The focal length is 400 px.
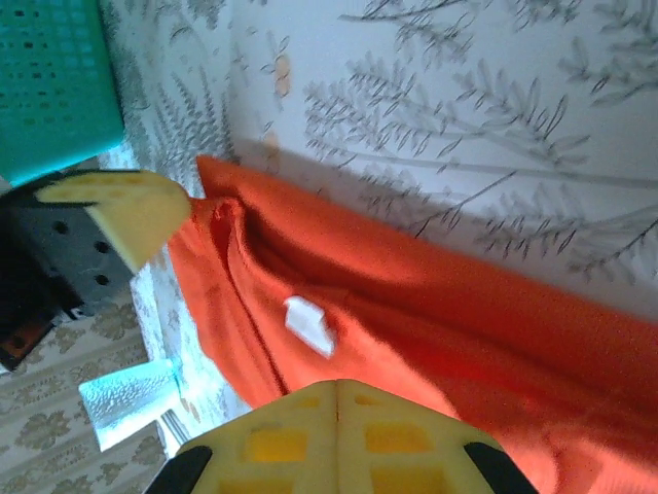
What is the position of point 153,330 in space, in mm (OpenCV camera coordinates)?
(-236, 111, 528)

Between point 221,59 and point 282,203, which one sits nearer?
point 282,203

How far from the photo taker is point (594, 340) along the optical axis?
0.10 metres

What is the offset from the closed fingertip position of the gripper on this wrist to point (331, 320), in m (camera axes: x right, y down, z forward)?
(-0.001, -0.010, 0.049)

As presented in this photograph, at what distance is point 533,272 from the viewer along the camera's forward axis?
11.2 centimetres

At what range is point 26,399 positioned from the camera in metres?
0.59

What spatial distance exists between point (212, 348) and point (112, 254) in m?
0.10

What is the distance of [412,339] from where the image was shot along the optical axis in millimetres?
125

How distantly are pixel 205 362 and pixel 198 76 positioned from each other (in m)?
0.27

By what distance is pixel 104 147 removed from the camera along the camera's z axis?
1.190ft

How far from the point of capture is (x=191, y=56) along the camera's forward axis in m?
0.23

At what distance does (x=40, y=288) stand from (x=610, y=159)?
22.4 cm

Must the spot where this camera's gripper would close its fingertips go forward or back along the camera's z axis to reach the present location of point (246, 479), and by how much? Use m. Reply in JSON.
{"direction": "back", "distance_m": 0.034}

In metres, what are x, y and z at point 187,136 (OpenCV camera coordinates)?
(-0.097, -0.074, 0.267)

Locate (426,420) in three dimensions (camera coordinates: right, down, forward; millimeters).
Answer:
(17, 31, 71)

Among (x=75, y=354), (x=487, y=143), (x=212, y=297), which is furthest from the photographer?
(x=75, y=354)

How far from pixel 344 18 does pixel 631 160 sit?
100mm

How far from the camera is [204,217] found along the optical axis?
0.680 ft

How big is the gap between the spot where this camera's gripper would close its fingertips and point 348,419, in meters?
0.02

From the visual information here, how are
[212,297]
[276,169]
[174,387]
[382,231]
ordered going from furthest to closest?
[174,387] → [212,297] → [276,169] → [382,231]

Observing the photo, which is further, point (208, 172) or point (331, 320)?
point (208, 172)

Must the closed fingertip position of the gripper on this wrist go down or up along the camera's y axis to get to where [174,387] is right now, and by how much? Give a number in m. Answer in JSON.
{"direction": "down", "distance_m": 0.136}

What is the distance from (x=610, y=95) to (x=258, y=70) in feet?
0.47

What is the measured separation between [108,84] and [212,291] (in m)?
0.24

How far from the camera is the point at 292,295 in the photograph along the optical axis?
6.14 inches

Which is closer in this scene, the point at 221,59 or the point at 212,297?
the point at 221,59

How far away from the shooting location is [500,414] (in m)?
0.10
